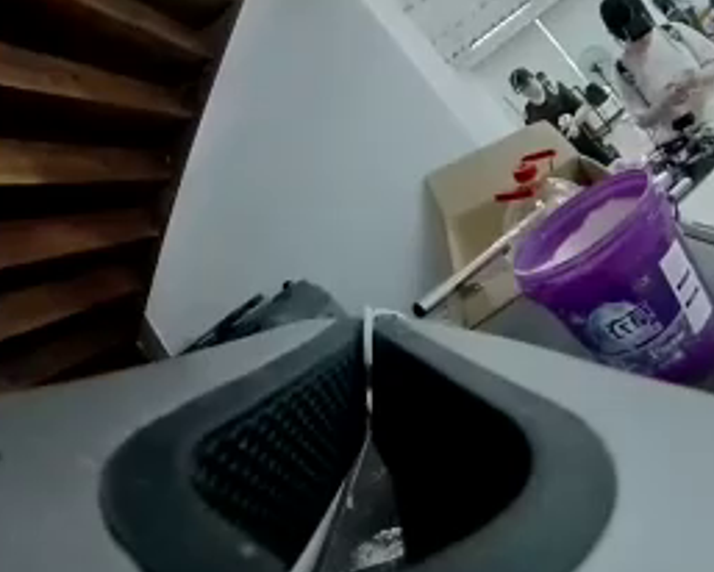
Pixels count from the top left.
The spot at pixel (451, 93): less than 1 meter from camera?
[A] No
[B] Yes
A
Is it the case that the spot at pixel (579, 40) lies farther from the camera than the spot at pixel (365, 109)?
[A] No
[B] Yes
B
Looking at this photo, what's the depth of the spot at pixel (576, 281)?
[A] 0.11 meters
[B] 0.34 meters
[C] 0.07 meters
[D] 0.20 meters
B
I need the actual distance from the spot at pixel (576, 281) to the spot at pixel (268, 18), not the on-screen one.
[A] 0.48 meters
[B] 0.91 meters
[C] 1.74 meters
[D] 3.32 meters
C
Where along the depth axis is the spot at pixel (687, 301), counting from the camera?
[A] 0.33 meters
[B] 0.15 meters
A
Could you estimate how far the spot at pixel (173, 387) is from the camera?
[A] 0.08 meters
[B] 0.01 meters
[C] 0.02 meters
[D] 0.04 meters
A
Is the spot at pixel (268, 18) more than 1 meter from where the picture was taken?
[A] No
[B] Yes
B
